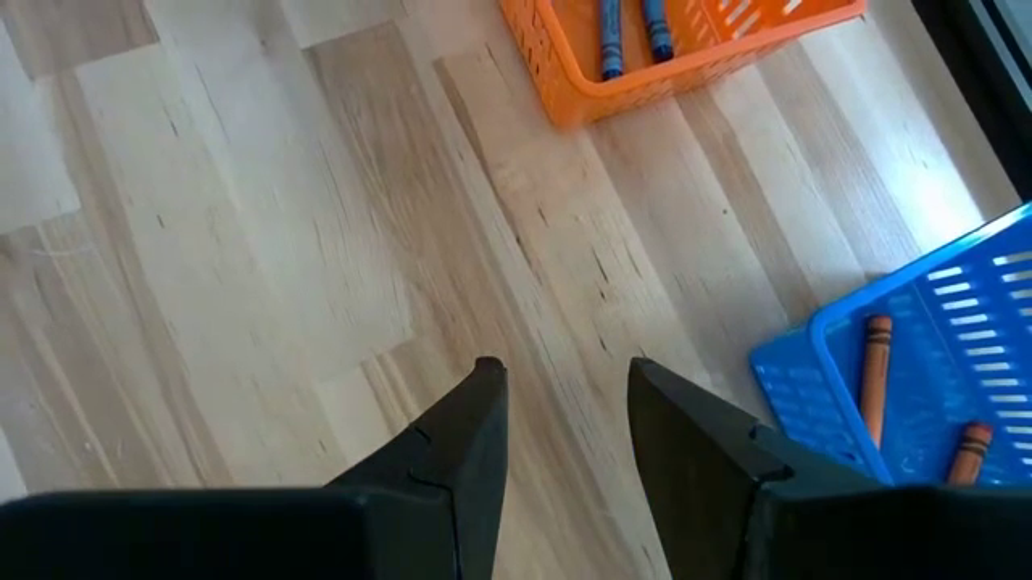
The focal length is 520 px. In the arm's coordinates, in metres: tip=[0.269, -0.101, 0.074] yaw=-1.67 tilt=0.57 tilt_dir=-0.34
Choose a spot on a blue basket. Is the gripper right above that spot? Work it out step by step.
Blue basket: at (955, 298)
Going straight down, the gripper lands at: (520, 382)
Error right in the picture ≈ 0.181 m
Error up in the picture ≈ 0.034 m
Picture right, in the arm's axes = (cos(yaw), sin(yaw)) = (cos(-1.67), sin(-1.67)) = (-0.099, -0.995)
Picture up, in the arm's axes = (-sin(yaw), cos(yaw)) = (0.995, -0.099)
Move = error right * picture right + error up * picture up = 0.181 * (-0.099, -0.995) + 0.034 * (0.995, -0.099) = (0.016, -0.183) m
Goal = tip + move = (0.269, -0.101) + (0.016, -0.183) = (0.285, -0.284) m
Length of the move = sqrt(0.016^2 + (-0.183)^2) = 0.184 m
Lined up (within 0.02 m)? 0.184 >= 0.02, so no
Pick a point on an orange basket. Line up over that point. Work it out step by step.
Orange basket: at (744, 39)
Going straight down, the gripper lands at: (520, 382)
Error right in the picture ≈ 0.063 m
Error up in the picture ≈ 0.106 m
Picture right, in the arm's axes = (cos(yaw), sin(yaw)) = (cos(-1.67), sin(-1.67)) = (-0.099, -0.995)
Picture up, in the arm's axes = (-sin(yaw), cos(yaw)) = (0.995, -0.099)
Move = error right * picture right + error up * picture up = 0.063 * (-0.099, -0.995) + 0.106 * (0.995, -0.099) = (0.099, -0.073) m
Goal = tip + move = (0.269, -0.101) + (0.099, -0.073) = (0.368, -0.174) m
Length of the move = sqrt(0.099^2 + (-0.073)^2) = 0.123 m
Already lined up (within 0.02 m)? 0.123 >= 0.02, so no
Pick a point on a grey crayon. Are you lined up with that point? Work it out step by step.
Grey crayon: at (610, 63)
Going straight down, the gripper lands at: (520, 382)
Error right in the picture ≈ 0.034 m
Error up in the picture ≈ 0.125 m
Picture right, in the arm's axes = (cos(yaw), sin(yaw)) = (cos(-1.67), sin(-1.67)) = (-0.099, -0.995)
Picture up, in the arm's axes = (-sin(yaw), cos(yaw)) = (0.995, -0.099)
Move = error right * picture right + error up * picture up = 0.034 * (-0.099, -0.995) + 0.125 * (0.995, -0.099) = (0.121, -0.046) m
Goal = tip + move = (0.269, -0.101) + (0.121, -0.046) = (0.390, -0.147) m
Length of the move = sqrt(0.121^2 + (-0.046)^2) = 0.129 m
Lined up (within 0.02 m)? 0.129 >= 0.02, so no
